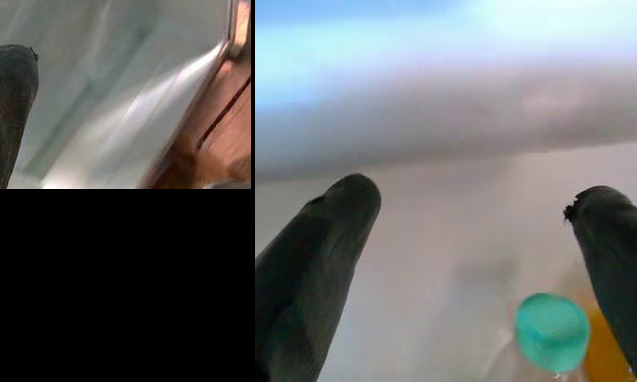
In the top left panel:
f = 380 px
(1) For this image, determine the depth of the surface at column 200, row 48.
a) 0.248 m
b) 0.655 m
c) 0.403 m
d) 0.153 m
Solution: c
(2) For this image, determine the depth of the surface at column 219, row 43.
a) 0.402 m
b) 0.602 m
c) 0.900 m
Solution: a
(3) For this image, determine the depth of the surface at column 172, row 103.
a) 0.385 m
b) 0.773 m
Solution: a
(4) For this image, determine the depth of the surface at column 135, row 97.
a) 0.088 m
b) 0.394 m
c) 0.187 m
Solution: b
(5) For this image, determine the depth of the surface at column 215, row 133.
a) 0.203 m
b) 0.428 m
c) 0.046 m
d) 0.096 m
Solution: b
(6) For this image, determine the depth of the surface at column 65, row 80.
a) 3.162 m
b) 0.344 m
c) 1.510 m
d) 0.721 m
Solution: b
